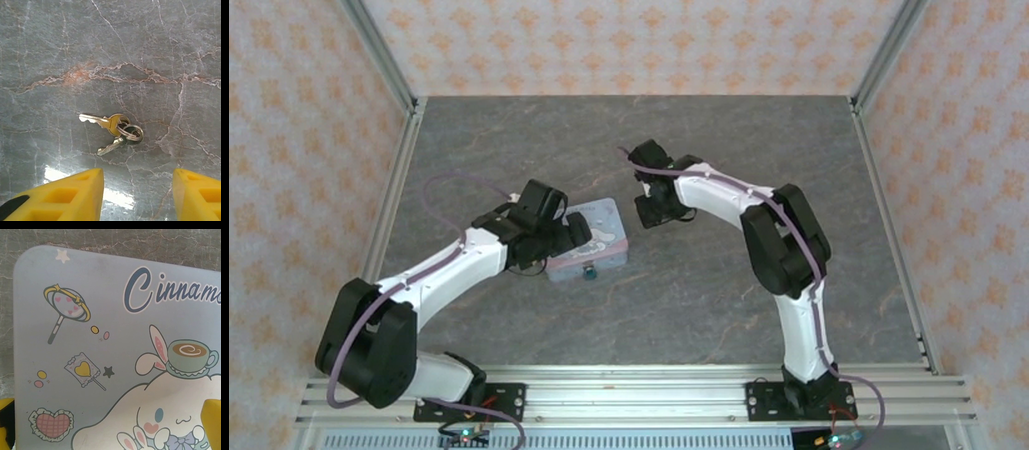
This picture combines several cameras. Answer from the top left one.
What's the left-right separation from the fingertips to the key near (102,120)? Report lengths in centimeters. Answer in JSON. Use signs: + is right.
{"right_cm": -2}
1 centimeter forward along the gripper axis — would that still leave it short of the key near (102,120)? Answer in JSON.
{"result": true}
